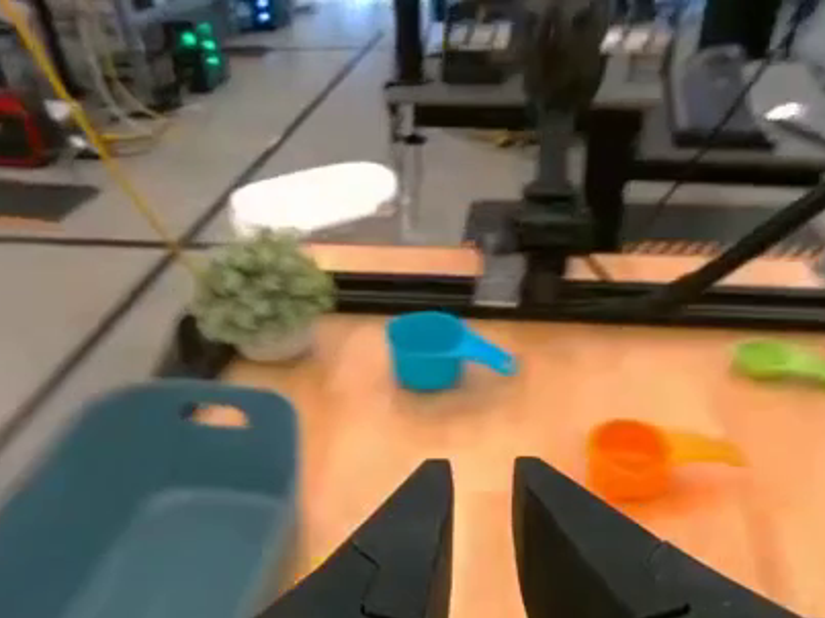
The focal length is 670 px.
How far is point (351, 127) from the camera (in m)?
3.747
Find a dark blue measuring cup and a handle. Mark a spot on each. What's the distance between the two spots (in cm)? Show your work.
Dark blue measuring cup: pixel (432, 338), depth ~ 71.9 cm
Handle: pixel (478, 350), depth ~ 67.7 cm
Difference in the image plane ~ 4.8 cm
Depth difference = 71.9 - 67.7 = 4.2 cm
Straight-line distance = sqrt(difference in the image plane**2 + depth difference**2) = sqrt(4.8**2 + 4.2**2) = 6.4 cm
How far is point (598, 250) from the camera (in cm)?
101.7
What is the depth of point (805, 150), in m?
1.006
